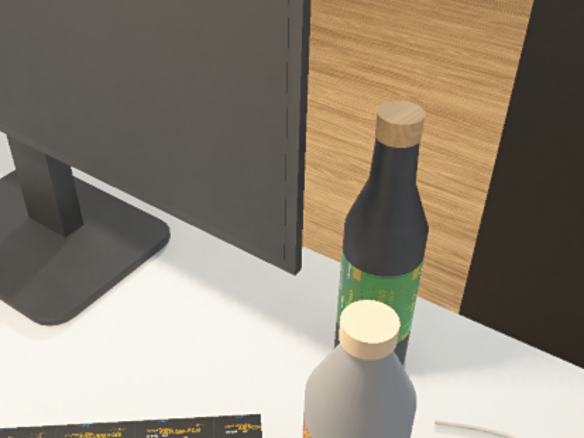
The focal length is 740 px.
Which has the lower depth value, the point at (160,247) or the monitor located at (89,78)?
the monitor located at (89,78)
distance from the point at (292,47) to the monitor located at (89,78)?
19 cm
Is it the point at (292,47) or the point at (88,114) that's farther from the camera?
the point at (88,114)
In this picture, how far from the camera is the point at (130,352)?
62 cm
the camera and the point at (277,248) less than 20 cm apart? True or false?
false
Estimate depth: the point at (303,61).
42 cm
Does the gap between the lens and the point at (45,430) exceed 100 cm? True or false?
false
